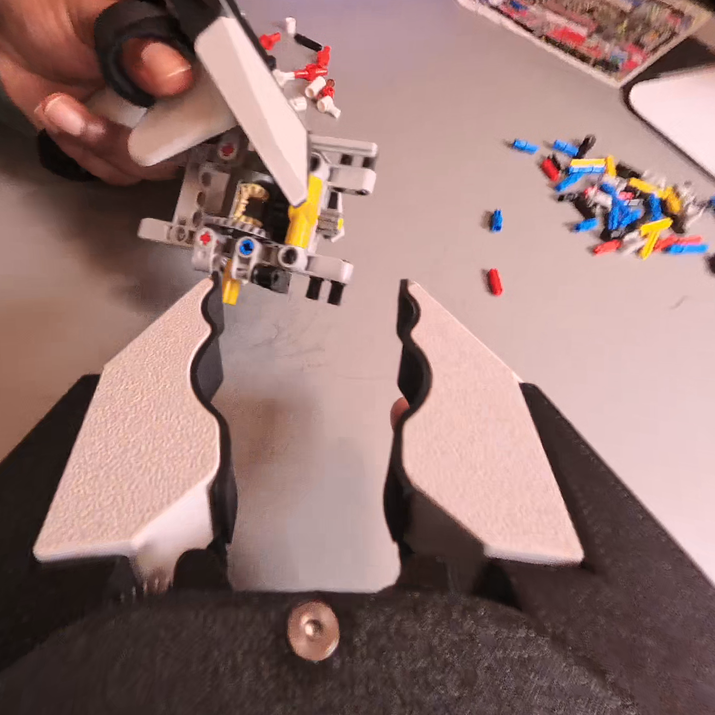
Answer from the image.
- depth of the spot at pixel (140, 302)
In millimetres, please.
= 195
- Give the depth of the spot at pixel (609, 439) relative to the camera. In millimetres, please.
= 205
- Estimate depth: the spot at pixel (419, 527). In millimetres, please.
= 76
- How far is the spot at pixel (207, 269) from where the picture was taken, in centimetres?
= 14.8
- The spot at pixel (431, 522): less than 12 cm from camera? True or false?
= true
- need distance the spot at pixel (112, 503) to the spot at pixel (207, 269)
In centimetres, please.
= 10.0
